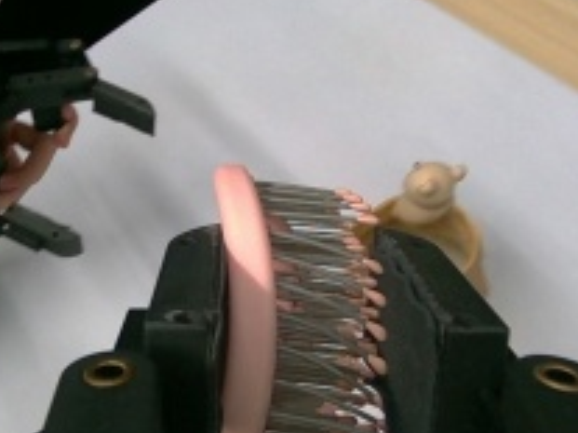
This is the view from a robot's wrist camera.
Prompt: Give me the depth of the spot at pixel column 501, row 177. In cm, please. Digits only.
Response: 43.8

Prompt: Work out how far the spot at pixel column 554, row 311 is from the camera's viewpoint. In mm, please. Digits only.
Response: 387

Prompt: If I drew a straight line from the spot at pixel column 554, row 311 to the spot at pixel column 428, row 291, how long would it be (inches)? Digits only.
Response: 13.4

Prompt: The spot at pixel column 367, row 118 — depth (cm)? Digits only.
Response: 48.6

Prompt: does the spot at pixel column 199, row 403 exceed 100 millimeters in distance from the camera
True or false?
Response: False

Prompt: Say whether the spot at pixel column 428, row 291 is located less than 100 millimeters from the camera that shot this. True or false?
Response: True

